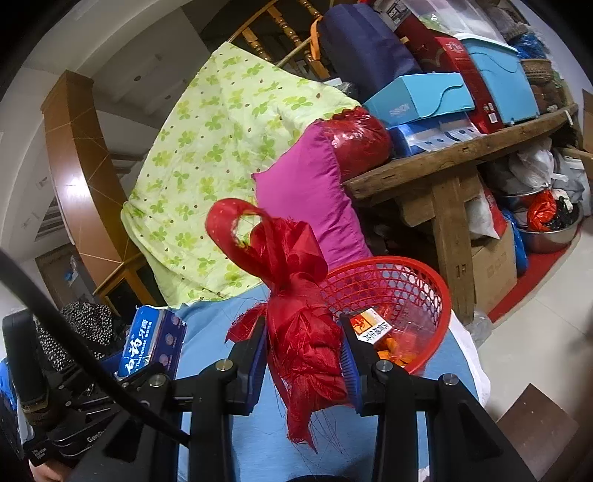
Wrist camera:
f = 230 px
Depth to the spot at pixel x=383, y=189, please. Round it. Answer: The depth is 41 cm.
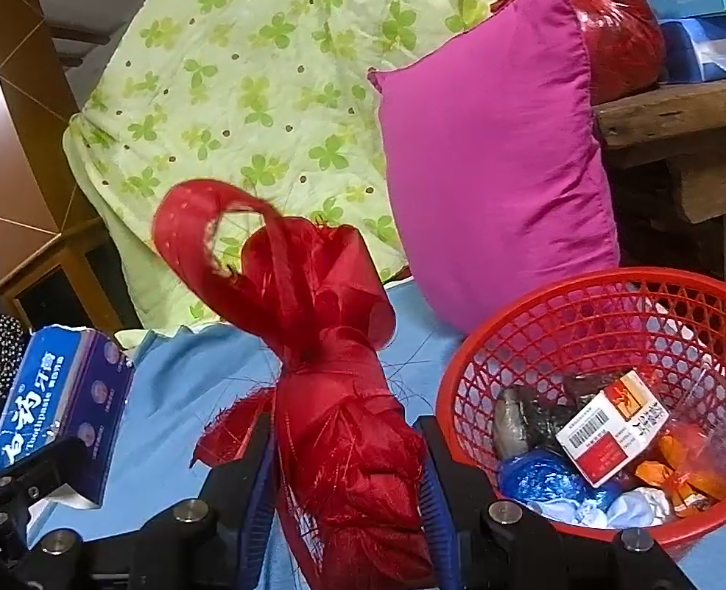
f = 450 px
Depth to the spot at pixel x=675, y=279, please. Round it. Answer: The depth is 29 cm.
